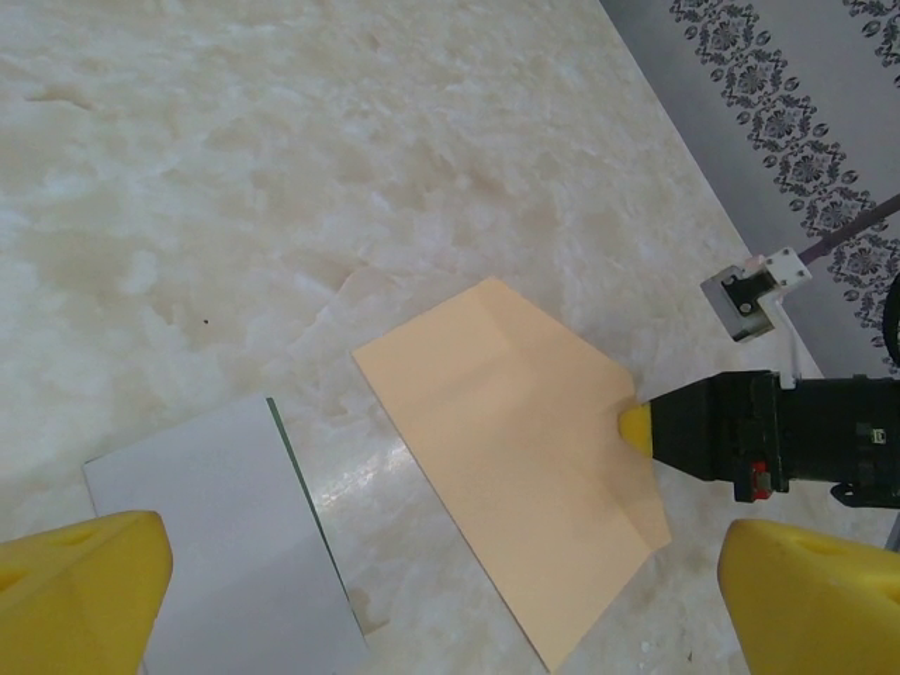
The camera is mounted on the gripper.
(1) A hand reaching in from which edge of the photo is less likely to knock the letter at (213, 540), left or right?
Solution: right
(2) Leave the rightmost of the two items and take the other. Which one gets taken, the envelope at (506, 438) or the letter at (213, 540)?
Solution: the letter
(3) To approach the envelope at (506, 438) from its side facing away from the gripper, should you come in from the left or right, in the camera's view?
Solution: right
